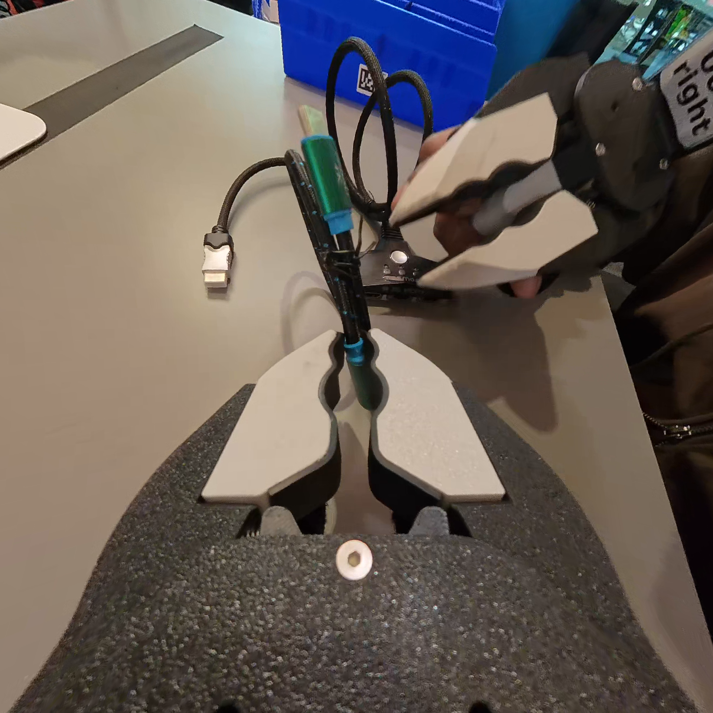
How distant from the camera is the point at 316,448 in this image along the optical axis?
0.242 feet

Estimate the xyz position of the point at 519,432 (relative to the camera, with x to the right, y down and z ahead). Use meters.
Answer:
(0.120, 0.056, 0.220)

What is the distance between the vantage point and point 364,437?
196mm

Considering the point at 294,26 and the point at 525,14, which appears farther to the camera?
the point at 525,14

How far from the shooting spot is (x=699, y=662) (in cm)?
16.9

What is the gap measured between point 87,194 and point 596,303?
48.8 cm

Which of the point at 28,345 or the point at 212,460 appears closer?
the point at 212,460

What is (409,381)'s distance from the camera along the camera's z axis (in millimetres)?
95

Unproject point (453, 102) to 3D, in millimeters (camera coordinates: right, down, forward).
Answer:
(131, -345, 406)

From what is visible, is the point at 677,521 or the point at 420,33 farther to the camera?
the point at 420,33

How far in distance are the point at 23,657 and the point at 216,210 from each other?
0.295 metres

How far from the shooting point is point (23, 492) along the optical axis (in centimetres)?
14.7

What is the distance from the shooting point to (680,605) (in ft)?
0.598

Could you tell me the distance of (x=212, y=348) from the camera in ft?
0.673

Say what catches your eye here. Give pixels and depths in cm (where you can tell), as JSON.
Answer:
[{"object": "blue collar", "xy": [354, 348], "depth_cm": 13.4}, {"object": "grey table", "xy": [116, 347], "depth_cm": 19.2}, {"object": "white plug", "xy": [216, 262], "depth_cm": 22.7}, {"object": "black hub box", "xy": [397, 270], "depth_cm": 25.1}, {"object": "blue bin", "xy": [386, 38], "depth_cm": 36.9}, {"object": "black braided cable", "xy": [347, 293]}]

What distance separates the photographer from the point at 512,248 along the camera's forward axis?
13.5cm

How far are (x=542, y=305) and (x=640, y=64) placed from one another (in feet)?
18.188

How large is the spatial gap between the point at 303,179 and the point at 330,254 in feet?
0.105
